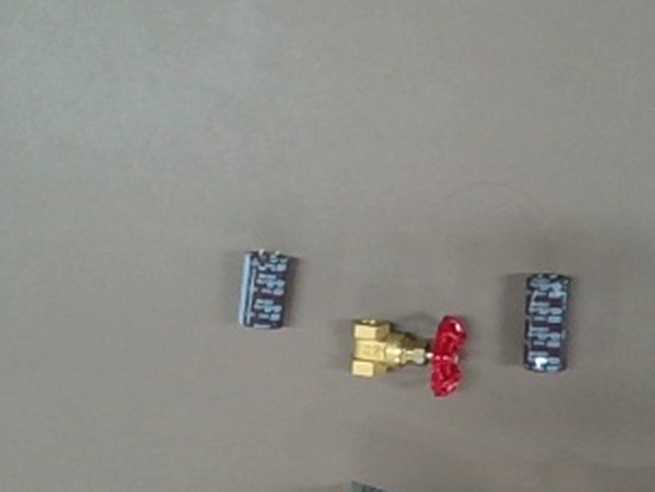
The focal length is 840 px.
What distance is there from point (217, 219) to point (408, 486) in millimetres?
224

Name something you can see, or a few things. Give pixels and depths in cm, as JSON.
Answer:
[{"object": "capacitors", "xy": [270, 289], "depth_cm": 54.1}]

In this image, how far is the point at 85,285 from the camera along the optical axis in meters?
0.579

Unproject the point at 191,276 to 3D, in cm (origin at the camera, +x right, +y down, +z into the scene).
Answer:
(-8.9, 2.2, 57.2)

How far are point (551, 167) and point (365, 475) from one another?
24.4 centimetres

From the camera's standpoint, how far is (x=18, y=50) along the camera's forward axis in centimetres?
56.7

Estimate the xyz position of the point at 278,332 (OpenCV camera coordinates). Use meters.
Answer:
(-0.032, 0.059, 0.571)

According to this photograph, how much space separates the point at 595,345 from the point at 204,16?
32.9 cm

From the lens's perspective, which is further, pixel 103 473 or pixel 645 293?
pixel 103 473

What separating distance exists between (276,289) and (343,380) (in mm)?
82

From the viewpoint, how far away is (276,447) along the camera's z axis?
578 mm

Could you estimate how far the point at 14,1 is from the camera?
56.5cm

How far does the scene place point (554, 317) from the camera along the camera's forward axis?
0.526 m

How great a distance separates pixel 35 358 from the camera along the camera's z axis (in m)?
0.586

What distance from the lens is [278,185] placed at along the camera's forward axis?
561 mm

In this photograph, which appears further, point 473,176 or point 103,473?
point 103,473

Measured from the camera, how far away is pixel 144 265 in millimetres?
574
